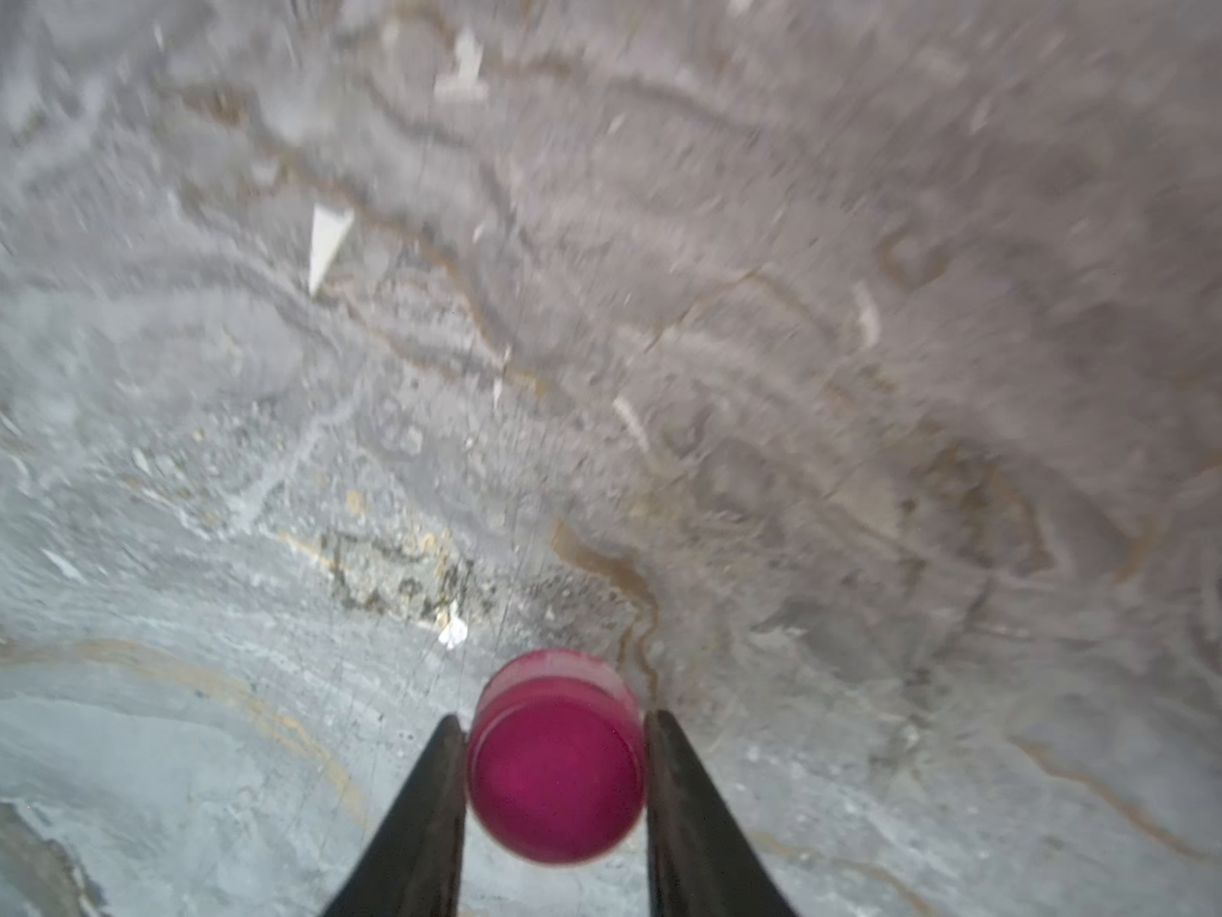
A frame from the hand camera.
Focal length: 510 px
In this image, is the pink lid narrower than 50 millimeters? -> Yes
How far is the pink lid from where the picture was taken, in millimeters? -> 83 millimeters
